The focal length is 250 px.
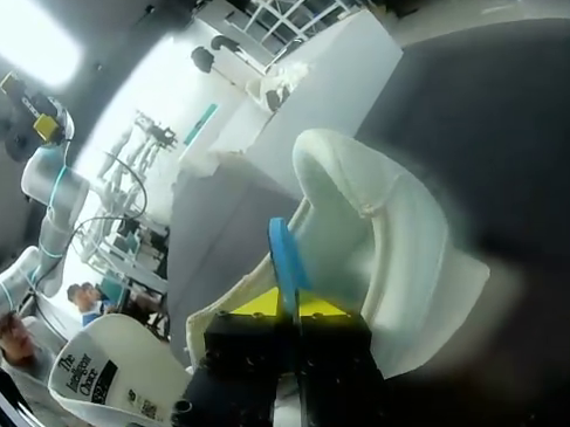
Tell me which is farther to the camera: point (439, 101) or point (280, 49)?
point (280, 49)

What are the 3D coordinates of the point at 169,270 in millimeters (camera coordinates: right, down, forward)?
(-369, 186, 714)

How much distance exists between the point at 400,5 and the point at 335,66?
3.592 metres

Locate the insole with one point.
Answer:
[283,249]

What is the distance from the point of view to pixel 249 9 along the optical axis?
361.5 cm

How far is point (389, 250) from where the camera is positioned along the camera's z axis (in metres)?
0.092

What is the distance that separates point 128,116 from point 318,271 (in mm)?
1664

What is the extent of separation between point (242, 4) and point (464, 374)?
5.510 meters

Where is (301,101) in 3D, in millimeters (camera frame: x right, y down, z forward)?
(17, -122, 249)

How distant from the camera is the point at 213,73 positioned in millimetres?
3785

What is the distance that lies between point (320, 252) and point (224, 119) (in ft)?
3.038

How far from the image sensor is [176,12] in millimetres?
3171

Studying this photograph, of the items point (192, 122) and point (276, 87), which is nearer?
point (276, 87)

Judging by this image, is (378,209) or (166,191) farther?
(166,191)

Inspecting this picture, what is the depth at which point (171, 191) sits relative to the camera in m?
3.937

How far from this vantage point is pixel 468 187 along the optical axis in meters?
0.139

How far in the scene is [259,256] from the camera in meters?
0.319

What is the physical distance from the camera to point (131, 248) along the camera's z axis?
10.240 ft
